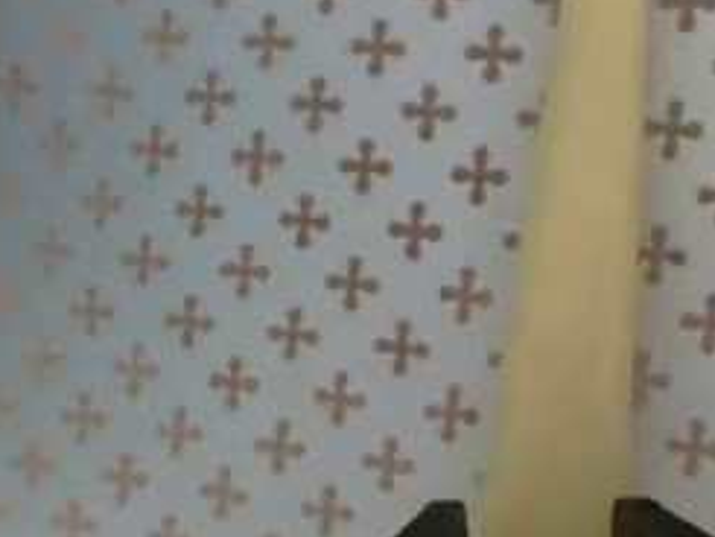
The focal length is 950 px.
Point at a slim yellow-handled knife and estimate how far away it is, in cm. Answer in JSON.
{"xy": [561, 474], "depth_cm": 11.7}
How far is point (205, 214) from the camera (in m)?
0.136
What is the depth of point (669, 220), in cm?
12.1
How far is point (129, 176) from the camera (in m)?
0.138
